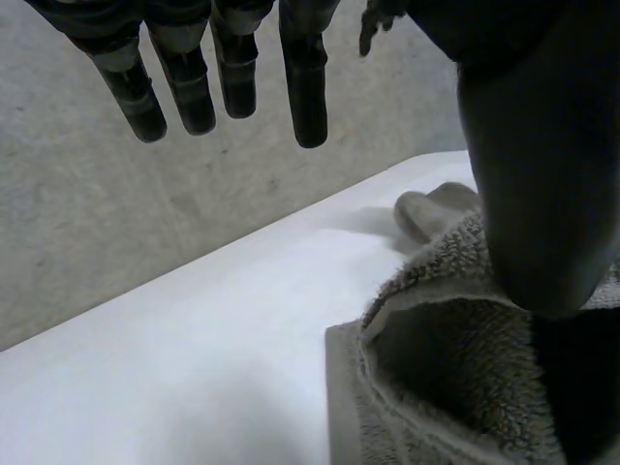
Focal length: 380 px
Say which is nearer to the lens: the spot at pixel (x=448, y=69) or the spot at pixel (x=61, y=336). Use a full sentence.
Weighing the spot at pixel (x=448, y=69) against the spot at pixel (x=61, y=336) for camera distance, the nearer is the spot at pixel (x=61, y=336).
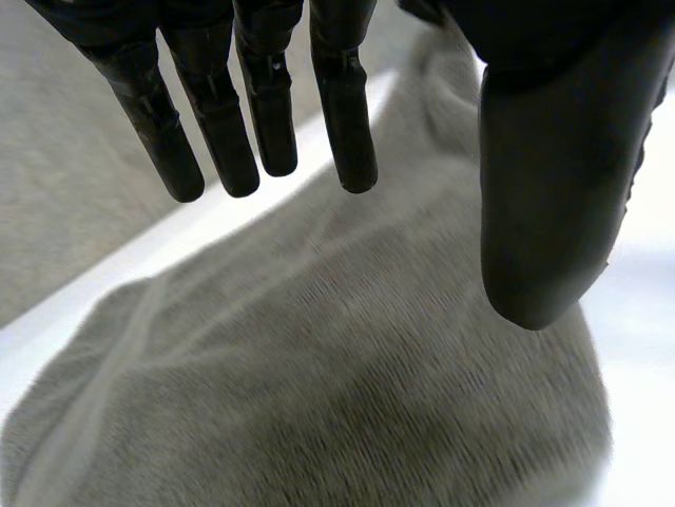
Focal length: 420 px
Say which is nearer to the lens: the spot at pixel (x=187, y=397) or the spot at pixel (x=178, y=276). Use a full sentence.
Weighing the spot at pixel (x=187, y=397) against the spot at pixel (x=178, y=276) for camera distance, the nearer is the spot at pixel (x=187, y=397).
